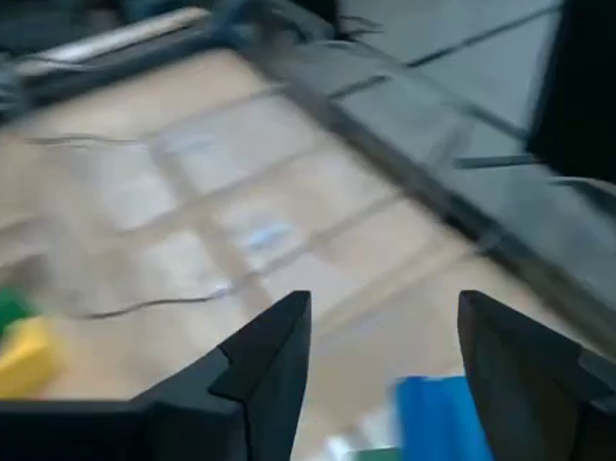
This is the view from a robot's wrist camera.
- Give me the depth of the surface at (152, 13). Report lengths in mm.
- 2090 mm.
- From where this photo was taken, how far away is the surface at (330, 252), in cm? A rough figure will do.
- 35 cm.
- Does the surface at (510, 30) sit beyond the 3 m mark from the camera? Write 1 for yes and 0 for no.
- 0
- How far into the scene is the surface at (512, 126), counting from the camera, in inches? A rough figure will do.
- 67 in.
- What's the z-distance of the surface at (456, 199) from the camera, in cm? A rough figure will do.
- 34 cm.
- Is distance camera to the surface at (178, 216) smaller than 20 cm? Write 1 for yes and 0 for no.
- 0
